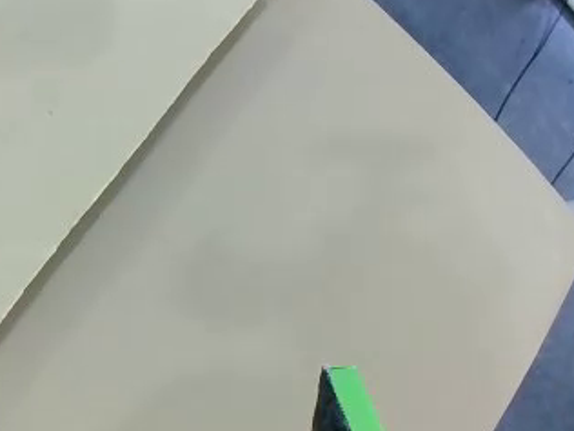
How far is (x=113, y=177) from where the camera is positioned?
0.387 metres

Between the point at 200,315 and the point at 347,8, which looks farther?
the point at 347,8

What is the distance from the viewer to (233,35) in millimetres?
425

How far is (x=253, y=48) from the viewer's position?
0.430m

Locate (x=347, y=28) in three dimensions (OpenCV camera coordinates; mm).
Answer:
(46, -134, 460)

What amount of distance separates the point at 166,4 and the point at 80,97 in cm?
7.4

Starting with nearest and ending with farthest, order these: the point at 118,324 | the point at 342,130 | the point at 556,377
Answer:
the point at 118,324, the point at 342,130, the point at 556,377

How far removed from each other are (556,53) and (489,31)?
10.08 inches

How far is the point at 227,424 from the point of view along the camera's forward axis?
0.398 meters

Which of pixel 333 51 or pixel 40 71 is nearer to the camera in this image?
pixel 40 71

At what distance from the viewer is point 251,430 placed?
0.403m

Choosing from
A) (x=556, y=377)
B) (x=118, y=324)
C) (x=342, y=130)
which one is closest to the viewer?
(x=118, y=324)

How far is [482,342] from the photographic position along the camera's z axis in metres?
0.478

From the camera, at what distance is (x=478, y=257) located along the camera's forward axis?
483 mm

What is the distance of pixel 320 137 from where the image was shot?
0.442 metres

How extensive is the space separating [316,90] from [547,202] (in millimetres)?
222

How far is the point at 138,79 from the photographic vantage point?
1.155 feet

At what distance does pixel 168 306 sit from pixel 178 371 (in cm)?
4.1

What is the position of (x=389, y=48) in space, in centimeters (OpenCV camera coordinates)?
(7.8, -12.2, 47.2)

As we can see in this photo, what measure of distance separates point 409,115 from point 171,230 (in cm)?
19.5

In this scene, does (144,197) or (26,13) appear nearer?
(26,13)

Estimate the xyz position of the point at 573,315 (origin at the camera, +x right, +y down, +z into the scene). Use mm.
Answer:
(783, 264, 1659)

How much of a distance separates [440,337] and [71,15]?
0.328 meters
